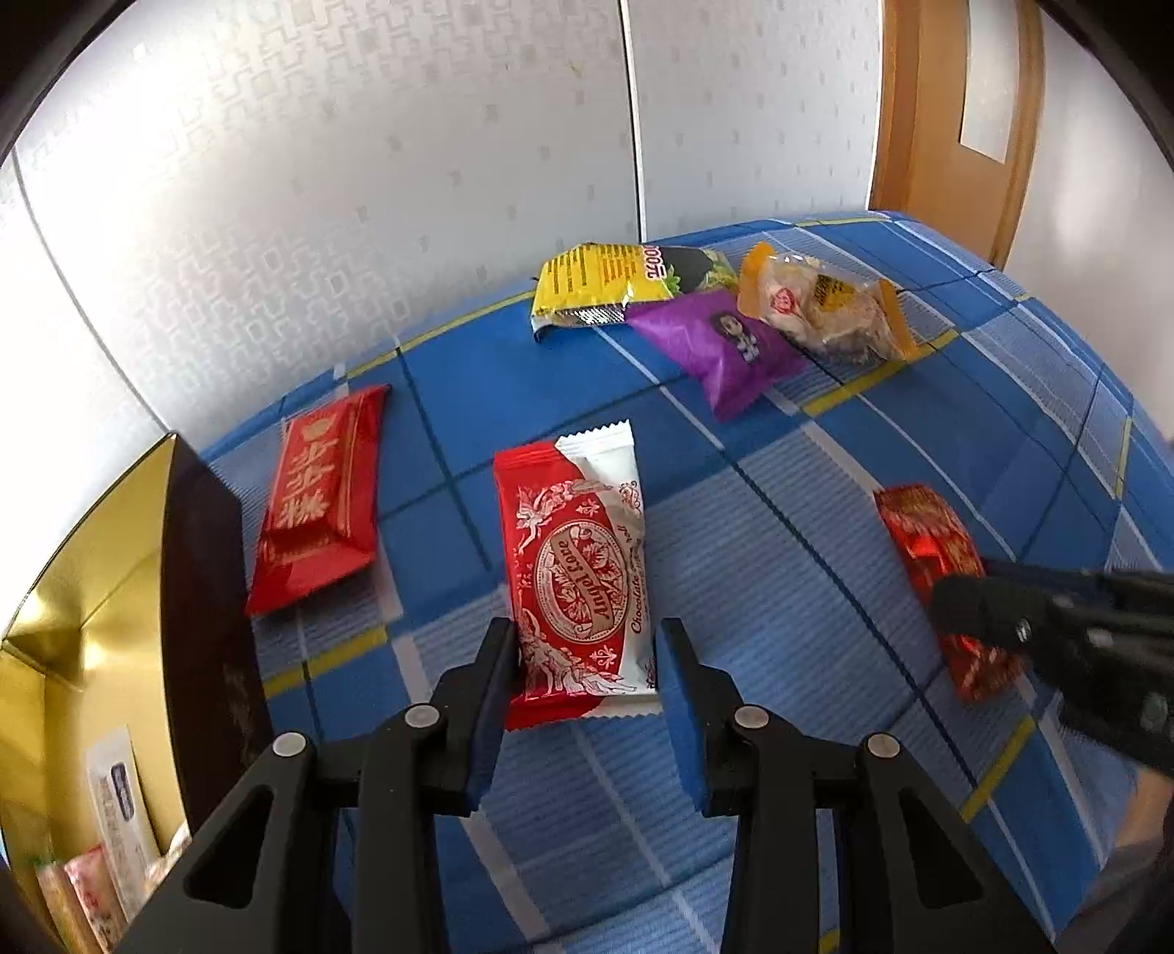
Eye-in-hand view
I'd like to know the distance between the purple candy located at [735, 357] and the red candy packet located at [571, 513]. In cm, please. 9.2
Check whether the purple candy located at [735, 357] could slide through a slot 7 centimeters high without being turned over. Yes.
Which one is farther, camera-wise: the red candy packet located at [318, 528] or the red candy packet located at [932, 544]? red candy packet located at [318, 528]
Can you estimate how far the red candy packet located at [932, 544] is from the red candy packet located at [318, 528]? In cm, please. 21.8
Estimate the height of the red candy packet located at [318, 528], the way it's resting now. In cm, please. 1.6
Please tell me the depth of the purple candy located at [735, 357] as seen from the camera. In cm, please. 16.1
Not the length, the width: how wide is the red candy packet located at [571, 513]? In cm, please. 3.8
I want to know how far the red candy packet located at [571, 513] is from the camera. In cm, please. 12.9
